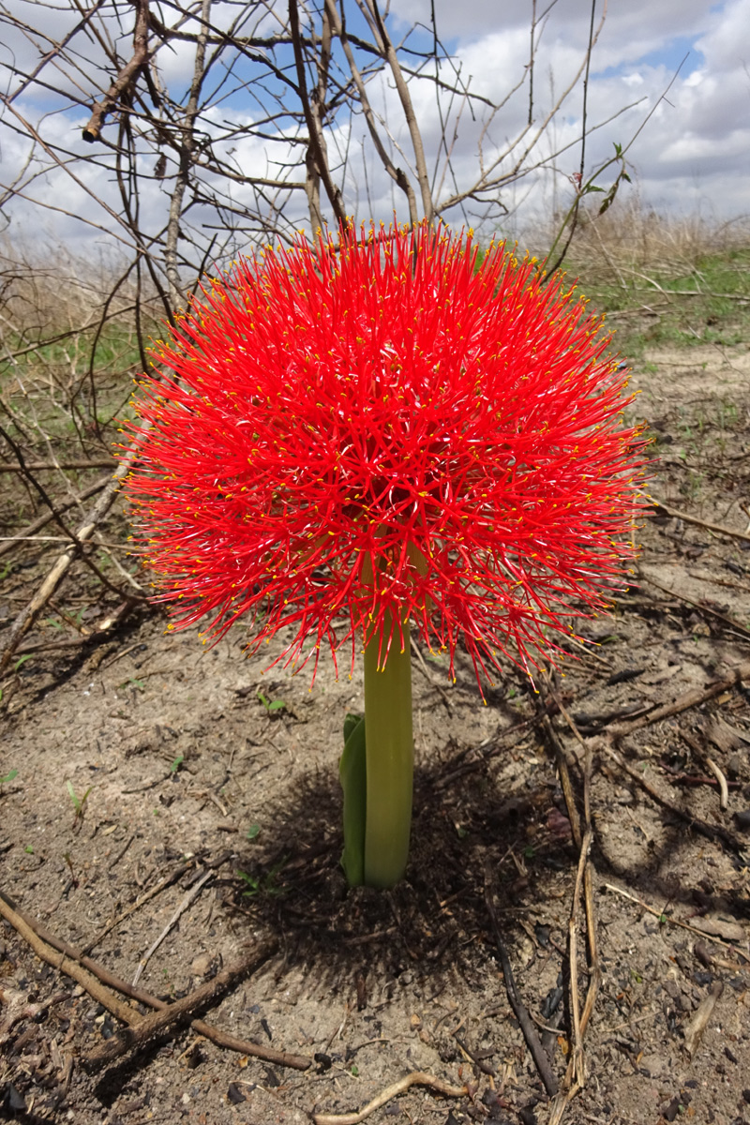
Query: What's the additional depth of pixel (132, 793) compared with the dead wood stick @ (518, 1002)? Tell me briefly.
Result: Pixel (132, 793) is 3.5 inches farther back.
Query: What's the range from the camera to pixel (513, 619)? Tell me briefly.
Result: That's 9.2 inches.
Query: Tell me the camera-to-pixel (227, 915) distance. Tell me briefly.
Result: The depth is 12.0 inches.
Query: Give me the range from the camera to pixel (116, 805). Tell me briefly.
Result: Looks like 13.8 inches.
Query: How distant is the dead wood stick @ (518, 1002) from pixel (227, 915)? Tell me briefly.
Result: About 4.5 inches, straight-line.
